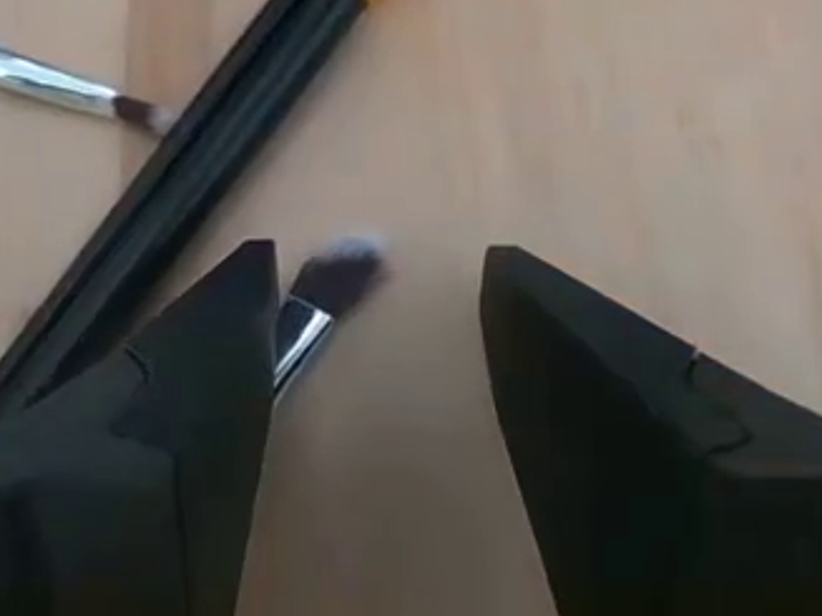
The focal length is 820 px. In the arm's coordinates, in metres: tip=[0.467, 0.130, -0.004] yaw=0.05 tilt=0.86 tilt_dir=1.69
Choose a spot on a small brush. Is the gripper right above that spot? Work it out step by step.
Small brush: pixel (302, 333)
Going straight down, the gripper lands at: (393, 330)
Error right in the picture ~ -0.012 m
Error up in the picture ~ 0.000 m
Picture right, in the arm's axes = (cos(yaw), sin(yaw)) = (cos(0.05), sin(0.05)) = (0.999, 0.050)
Picture up, in the arm's axes = (-sin(yaw), cos(yaw)) = (-0.050, 0.999)
Move = error right * picture right + error up * picture up = -0.012 * (0.999, 0.050) + 0.000 * (-0.050, 0.999) = (-0.012, -0.001) m
Goal = tip + move = (0.467, 0.130) + (-0.012, -0.001) = (0.455, 0.129) m
Distance to move = sqrt((-0.012)**2 + (-0.001)**2) = 0.012 m
Lined up (within 0.02 m)? 0.012 < 0.02, so yes
